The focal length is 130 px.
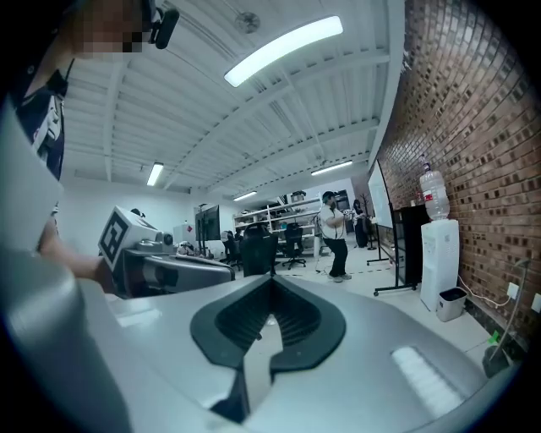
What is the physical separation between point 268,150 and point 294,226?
1.946 m

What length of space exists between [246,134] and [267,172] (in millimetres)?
1850

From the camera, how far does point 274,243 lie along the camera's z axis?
54.02 inches

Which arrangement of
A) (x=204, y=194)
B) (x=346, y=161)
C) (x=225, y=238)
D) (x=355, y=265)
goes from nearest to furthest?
(x=355, y=265), (x=346, y=161), (x=225, y=238), (x=204, y=194)

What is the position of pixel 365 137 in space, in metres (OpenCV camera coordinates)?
(2.285, -1.913, 2.471)

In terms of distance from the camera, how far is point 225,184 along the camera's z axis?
12.887 ft

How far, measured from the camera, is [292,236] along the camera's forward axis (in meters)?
3.095

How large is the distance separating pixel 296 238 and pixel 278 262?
3.655 ft

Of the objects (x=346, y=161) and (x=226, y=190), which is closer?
(x=346, y=161)

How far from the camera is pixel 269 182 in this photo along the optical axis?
4.700 metres

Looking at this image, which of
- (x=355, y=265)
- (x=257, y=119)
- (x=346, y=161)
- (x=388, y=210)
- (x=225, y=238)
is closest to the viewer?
(x=388, y=210)

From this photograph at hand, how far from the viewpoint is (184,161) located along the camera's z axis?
8.047 ft

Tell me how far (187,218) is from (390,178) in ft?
18.028

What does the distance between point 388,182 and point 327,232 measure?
1.917 m

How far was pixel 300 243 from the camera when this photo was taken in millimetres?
3118

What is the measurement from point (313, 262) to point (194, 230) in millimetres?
3613

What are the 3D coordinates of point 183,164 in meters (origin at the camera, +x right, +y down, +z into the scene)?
(-2.065, -1.158, 2.487)

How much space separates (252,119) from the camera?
6.121ft

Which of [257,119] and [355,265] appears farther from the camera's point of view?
[355,265]

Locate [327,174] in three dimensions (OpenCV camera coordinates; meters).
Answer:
(1.849, -1.363, 4.059)

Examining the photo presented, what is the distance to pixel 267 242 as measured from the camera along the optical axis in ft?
4.206

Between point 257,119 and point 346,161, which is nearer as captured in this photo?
point 257,119

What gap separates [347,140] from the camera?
2641 millimetres
